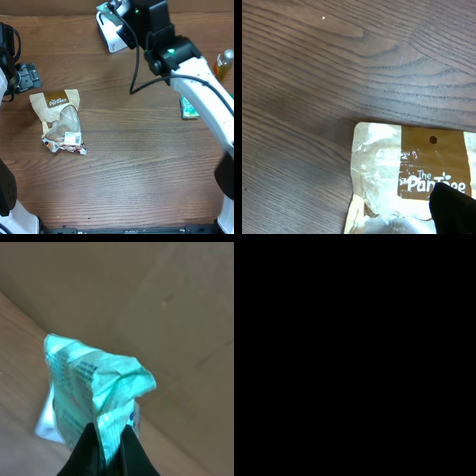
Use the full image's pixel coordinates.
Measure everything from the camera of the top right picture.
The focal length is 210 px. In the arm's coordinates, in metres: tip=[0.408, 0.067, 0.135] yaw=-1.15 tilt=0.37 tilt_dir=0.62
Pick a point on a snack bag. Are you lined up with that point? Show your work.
Snack bag: pixel (447, 172)
Where the gripper would land: (336, 136)
Error right in the picture ≈ 0.102 m
Error up in the picture ≈ -0.025 m
Picture right, in the arm's axes = (cos(yaw), sin(yaw)) = (cos(-1.15), sin(-1.15)) = (0.408, -0.913)
Picture up, in the arm's axes = (-sin(yaw), cos(yaw)) = (0.913, 0.408)
Move = error right * picture right + error up * picture up = 0.102 * (0.408, -0.913) + (-0.025) * (0.913, 0.408) = (0.019, -0.103) m
New position = tip + move = (0.408, 0.067) + (0.019, -0.103) = (0.427, -0.036) m
Length of the move = sqrt(0.019^2 + (-0.103)^2) = 0.105 m
Lined up (within 0.02 m)? 0.105 >= 0.02, so no
